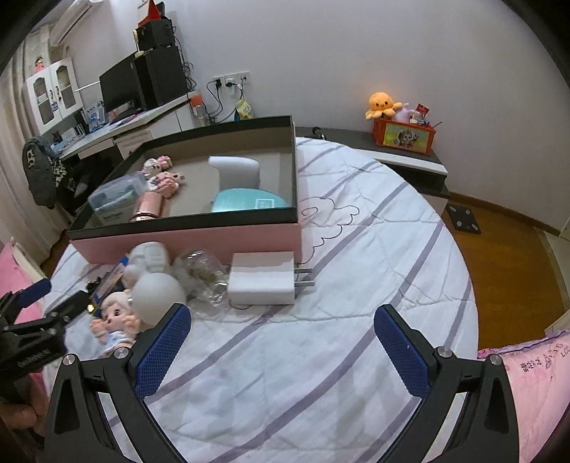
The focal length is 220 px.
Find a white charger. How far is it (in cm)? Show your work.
Location: (262, 279)
Endpoints: (270, 252), (270, 304)
Size in pixels = 304 - 252 = 52 px
Physical size ≈ 4.0 cm
Distance = focal length * physical size / size in pixels = 220 * 4.0 / 52 = 16.9 cm
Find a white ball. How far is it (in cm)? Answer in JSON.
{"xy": [155, 293], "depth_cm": 13.7}
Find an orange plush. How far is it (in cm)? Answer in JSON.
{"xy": [381, 102], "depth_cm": 84.2}
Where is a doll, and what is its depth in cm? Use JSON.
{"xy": [117, 327], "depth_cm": 12.5}
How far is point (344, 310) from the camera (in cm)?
15.4
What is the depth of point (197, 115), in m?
1.124
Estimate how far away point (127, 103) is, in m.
1.115
